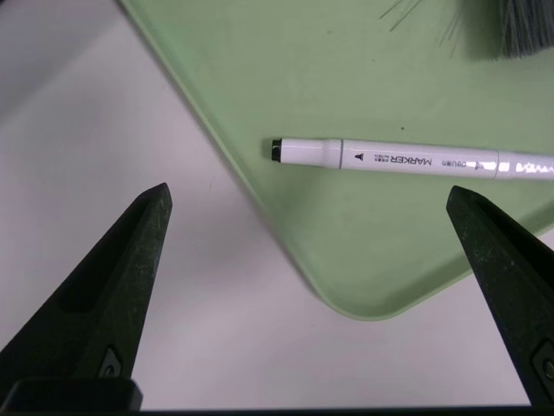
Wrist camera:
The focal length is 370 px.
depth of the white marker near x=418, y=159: 189 mm
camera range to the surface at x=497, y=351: 220 mm
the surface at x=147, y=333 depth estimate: 242 mm
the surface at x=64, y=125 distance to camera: 225 mm
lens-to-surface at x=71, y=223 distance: 235 mm
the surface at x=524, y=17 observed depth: 164 mm
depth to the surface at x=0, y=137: 231 mm
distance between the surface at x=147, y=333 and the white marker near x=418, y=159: 197 mm
